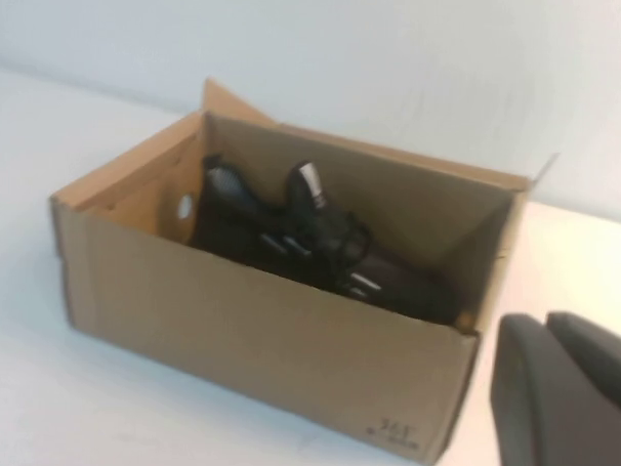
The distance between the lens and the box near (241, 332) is 42.3 cm.
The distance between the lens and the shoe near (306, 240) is 51.4 cm.
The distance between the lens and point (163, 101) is 91.7 cm.
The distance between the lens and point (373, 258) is 51.8 cm.
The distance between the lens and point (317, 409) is 43.2 cm.
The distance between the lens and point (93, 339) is 50.8 cm.
